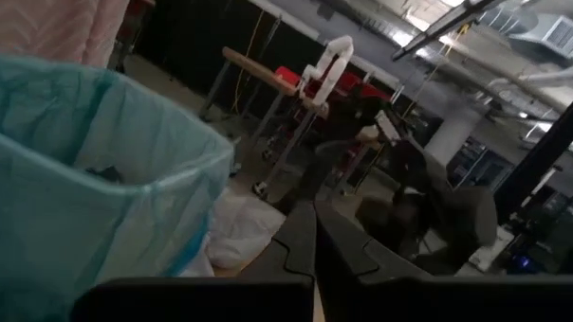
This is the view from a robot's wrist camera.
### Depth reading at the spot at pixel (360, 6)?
~4.70 m

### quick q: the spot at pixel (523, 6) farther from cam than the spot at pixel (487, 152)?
nope

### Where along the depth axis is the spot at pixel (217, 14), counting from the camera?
~4.69 m

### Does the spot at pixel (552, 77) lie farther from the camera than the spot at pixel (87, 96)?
yep

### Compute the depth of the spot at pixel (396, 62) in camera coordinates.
~4.86 m

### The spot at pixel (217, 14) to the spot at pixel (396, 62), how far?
~2.88 m

